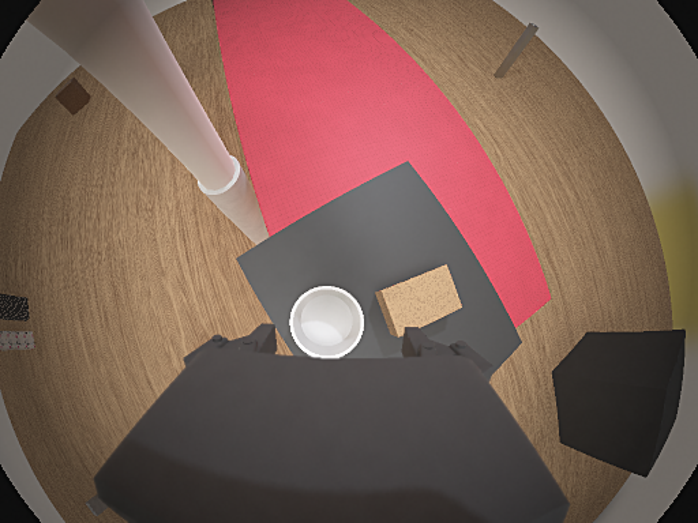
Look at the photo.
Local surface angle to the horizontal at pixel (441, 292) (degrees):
0°
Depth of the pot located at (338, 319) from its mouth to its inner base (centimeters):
5.9 cm
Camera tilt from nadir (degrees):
12°
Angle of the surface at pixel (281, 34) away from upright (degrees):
90°
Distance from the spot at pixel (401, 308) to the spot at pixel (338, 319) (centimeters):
10.3 cm
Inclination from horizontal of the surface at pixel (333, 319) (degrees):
0°
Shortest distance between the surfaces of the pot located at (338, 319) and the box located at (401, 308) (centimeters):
4.0 cm
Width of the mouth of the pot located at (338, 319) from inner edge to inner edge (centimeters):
9.4 cm
